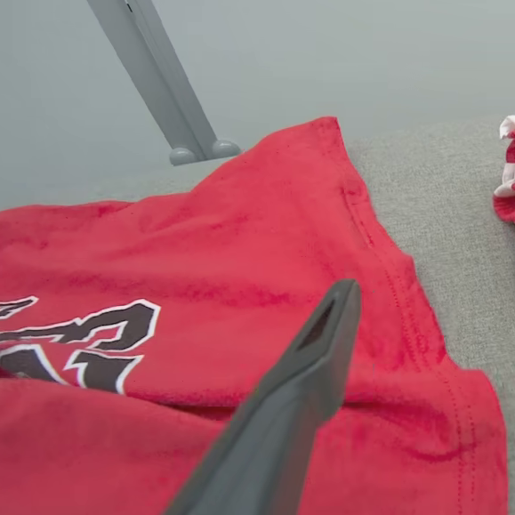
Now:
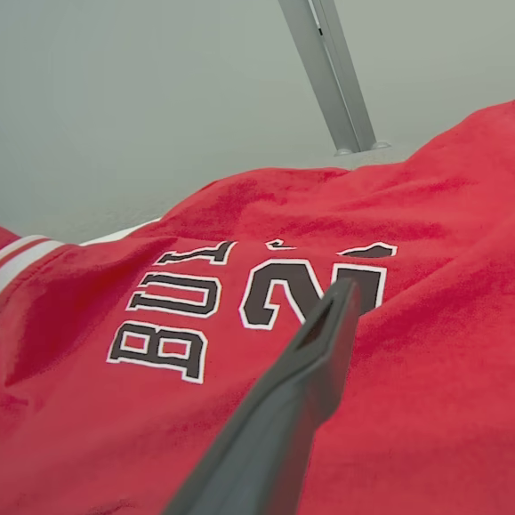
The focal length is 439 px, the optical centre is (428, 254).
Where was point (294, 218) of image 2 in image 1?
[47, 272]
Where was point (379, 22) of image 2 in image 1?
[203, 12]
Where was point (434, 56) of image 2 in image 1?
[270, 51]
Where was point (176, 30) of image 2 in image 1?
out of view
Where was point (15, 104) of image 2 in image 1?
out of view
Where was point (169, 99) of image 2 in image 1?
out of view
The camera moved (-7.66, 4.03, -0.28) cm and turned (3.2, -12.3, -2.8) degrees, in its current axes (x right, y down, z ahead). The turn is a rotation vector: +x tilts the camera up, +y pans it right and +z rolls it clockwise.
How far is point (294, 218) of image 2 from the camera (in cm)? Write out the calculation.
Same point in image 1: (47, 272)
Lens distortion: too large to triangulate
Depth ≈ 29.7 cm
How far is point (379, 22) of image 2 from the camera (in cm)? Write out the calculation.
Same point in image 1: (203, 12)
Lens distortion: too large to triangulate
Depth ≈ 60.8 cm
